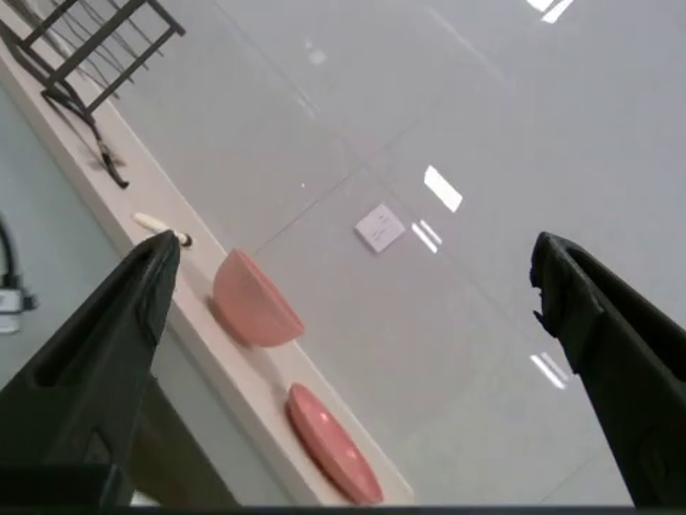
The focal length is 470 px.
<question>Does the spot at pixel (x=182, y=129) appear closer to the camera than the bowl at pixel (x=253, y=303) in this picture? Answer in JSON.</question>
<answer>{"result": false}</answer>
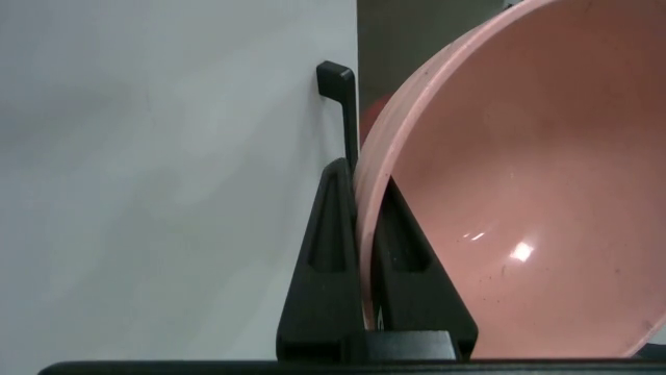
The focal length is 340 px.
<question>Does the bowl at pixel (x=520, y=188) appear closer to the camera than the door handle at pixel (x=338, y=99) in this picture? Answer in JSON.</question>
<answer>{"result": true}</answer>
